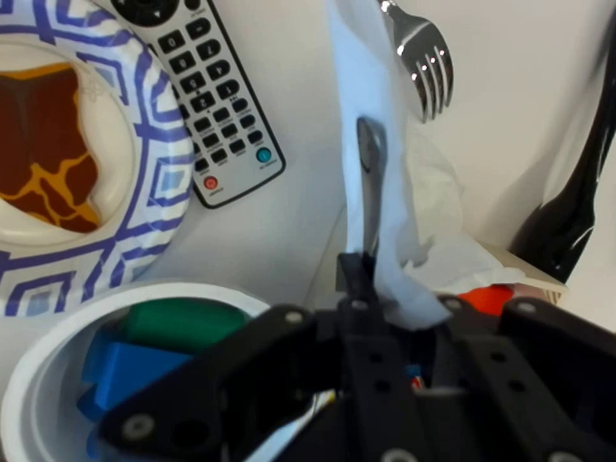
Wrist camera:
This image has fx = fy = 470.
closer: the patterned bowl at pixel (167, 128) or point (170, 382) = Point (170, 382)
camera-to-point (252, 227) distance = 28.0 cm
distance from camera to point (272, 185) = 27.3 cm
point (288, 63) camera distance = 25.0 cm
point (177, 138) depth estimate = 21.8 cm
